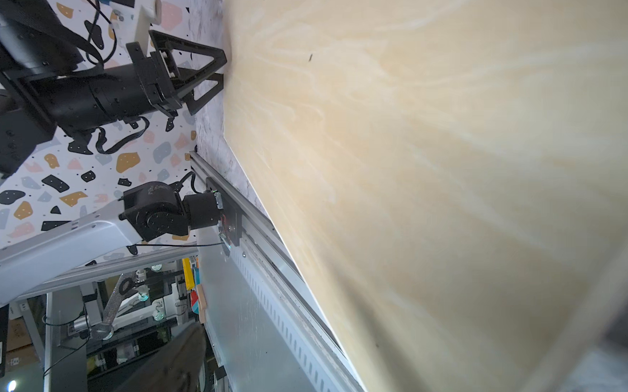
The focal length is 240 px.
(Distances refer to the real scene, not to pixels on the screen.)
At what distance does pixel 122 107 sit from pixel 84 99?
34 mm

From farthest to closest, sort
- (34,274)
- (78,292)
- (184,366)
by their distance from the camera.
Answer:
(78,292) > (34,274) > (184,366)

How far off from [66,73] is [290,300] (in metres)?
0.35

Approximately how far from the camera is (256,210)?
1.251ft

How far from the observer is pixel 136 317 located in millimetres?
1182

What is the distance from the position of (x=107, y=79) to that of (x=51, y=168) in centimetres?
47.2

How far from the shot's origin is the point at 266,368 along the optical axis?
0.40 metres

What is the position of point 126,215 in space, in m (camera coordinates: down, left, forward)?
(0.027, 0.283, 0.369)

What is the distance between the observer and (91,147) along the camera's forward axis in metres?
0.60

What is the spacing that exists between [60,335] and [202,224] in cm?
68.6

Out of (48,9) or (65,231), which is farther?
(65,231)

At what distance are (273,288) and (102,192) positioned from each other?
591 millimetres

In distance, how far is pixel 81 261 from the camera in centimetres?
37.1

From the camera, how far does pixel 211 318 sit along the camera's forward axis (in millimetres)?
744

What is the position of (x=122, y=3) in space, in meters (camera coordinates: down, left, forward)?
(-0.218, 0.232, 0.297)

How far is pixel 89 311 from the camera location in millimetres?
765

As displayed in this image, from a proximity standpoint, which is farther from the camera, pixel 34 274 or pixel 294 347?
pixel 34 274

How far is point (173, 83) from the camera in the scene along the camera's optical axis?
0.977 ft

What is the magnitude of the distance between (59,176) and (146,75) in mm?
518

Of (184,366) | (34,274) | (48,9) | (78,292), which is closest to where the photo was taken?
(184,366)

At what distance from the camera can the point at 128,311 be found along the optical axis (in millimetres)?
1157

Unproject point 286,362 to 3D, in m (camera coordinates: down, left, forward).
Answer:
(0.216, 0.039, 0.336)

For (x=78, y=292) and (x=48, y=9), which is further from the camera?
(x=78, y=292)
